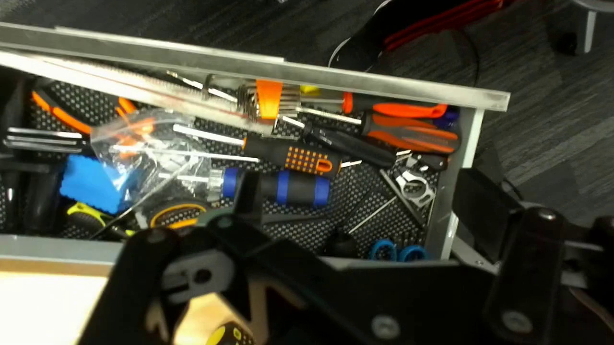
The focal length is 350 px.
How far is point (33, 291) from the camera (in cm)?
32.1
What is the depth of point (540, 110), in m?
1.25
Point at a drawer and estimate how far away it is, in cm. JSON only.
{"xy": [383, 85], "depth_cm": 34.5}
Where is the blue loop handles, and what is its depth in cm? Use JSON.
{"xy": [414, 248], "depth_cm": 40.5}
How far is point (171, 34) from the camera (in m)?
1.10
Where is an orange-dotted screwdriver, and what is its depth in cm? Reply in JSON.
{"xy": [292, 155], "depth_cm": 37.4}
